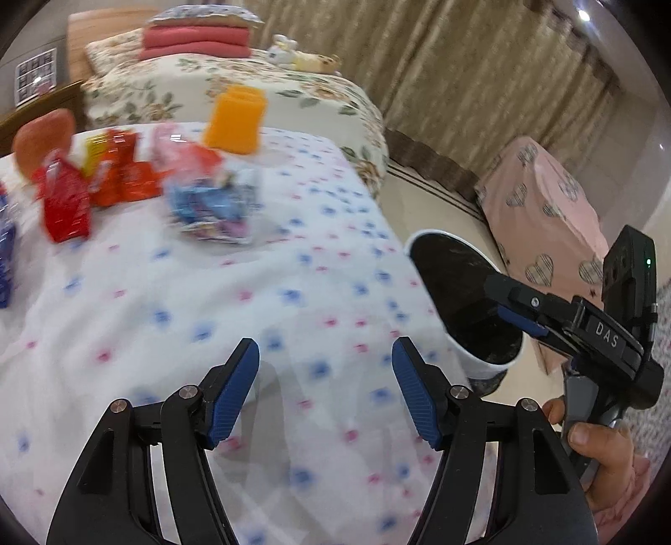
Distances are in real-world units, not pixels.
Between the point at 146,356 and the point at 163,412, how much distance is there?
6.4 cm

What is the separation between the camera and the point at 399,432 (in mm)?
124

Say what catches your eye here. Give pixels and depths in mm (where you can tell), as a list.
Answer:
- blue-white wrapper (210, 205): 158 mm
- dotted tablecloth (176, 318): 128 mm
- orange cup (237, 119): 229 mm
- bin (482, 364): 198 mm
- pink covered box (541, 209)

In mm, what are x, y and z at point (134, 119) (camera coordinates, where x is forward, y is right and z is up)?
(699, -770, 640)

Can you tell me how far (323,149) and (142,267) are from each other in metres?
0.281

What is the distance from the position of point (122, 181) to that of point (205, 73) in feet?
2.783

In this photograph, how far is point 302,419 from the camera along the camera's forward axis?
11.6 cm

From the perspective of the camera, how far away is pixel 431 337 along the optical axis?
177 mm

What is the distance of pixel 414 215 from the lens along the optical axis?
1.351 meters

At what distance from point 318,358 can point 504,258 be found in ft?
5.676

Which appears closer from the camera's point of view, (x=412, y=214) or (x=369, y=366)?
(x=369, y=366)

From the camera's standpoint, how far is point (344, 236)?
0.713 ft

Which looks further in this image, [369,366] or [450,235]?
[450,235]

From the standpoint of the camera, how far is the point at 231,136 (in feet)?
0.794

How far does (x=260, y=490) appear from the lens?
3.35 inches

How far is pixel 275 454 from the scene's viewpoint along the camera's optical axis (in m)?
0.100

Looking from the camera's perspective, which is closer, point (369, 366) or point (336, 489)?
point (336, 489)

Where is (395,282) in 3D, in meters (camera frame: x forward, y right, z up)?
(0.201, 0.058, -0.006)
